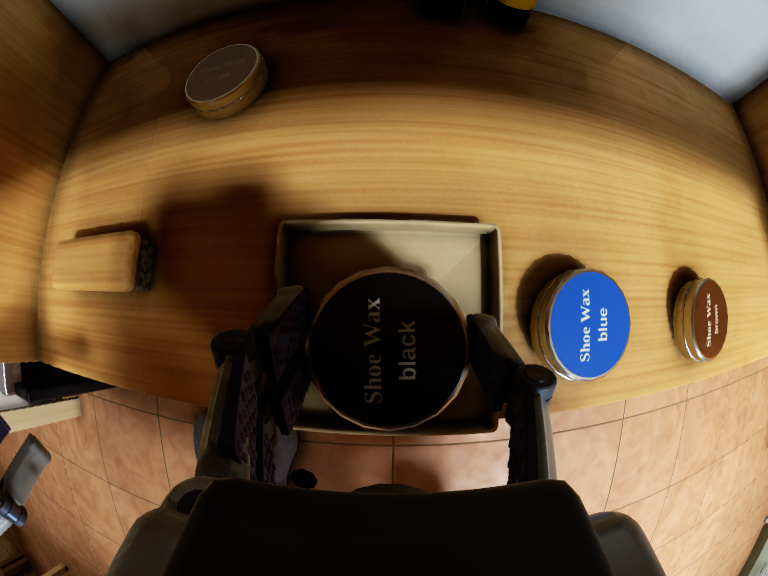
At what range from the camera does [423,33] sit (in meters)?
0.218

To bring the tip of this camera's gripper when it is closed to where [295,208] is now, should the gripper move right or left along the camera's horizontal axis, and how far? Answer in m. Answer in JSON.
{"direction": "left", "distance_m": 0.061}

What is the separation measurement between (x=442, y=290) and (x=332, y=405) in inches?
2.68

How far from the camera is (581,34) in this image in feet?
0.726

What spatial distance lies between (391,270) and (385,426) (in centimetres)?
6.7

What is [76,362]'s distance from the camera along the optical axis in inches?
7.45

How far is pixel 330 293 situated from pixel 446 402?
0.068 metres

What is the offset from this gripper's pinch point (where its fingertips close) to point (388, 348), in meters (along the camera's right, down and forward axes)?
(0.000, 0.000, -0.001)

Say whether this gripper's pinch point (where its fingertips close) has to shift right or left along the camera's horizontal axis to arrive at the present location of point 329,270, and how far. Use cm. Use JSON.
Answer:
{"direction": "left", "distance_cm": 3.5}

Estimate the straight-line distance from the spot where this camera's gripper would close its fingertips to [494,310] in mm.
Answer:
82

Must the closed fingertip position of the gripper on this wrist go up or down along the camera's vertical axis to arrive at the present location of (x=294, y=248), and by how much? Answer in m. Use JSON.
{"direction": "up", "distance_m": 0.050}

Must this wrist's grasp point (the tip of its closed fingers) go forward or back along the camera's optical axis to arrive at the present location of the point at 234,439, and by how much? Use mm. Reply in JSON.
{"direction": "back", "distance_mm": 78}

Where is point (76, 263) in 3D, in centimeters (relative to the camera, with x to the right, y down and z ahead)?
(-24.4, -1.9, 16.4)

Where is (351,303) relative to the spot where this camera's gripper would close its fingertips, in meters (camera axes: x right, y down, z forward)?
(-0.016, -0.019, 0.001)

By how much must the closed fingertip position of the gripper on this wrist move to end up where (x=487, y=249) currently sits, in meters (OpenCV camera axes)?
(0.064, -0.050, 0.061)

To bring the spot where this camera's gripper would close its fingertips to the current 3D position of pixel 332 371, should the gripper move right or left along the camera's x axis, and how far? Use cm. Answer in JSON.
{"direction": "left", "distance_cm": 2.4}

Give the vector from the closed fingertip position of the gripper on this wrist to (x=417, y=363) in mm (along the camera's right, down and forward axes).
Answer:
(12, 6, -2)

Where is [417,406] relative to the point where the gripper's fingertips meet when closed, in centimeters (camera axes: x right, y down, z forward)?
(1.2, 2.5, -0.4)

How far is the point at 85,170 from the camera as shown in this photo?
211mm

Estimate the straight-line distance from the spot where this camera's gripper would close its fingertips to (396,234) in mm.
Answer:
86
